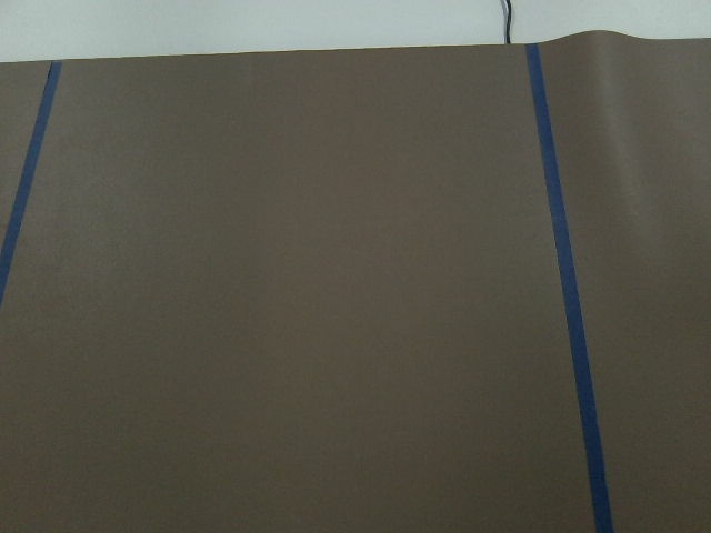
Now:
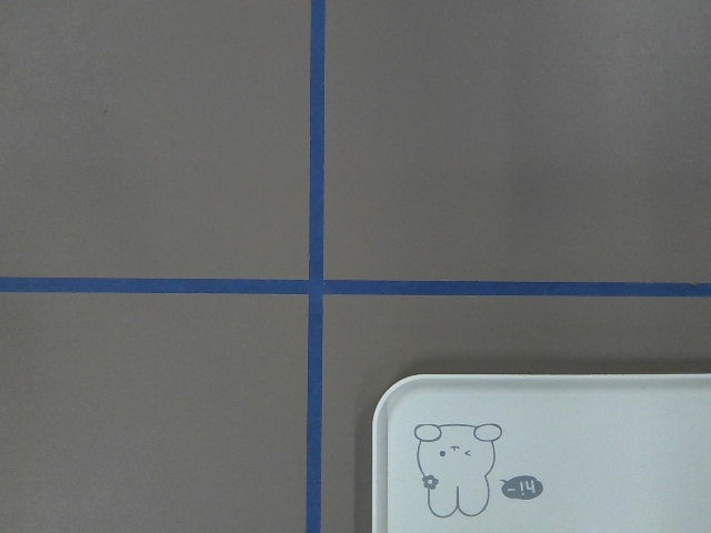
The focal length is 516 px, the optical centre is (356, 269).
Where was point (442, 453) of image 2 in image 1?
out of view
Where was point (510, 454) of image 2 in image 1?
out of view
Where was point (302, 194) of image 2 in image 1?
out of view
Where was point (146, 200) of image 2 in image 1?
out of view
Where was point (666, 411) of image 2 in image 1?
out of view
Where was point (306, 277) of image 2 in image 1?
out of view
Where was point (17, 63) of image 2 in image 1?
out of view
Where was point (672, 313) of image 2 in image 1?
out of view
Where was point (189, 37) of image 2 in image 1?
out of view
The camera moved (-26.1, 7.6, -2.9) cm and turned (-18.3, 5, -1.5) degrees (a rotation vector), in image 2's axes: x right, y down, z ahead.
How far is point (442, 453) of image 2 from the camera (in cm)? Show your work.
Match in image 1: out of view, so can't triangulate
Estimated depth ≈ 34.8 cm
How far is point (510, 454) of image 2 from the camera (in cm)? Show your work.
Match in image 1: out of view, so can't triangulate
Estimated depth ≈ 35.0 cm
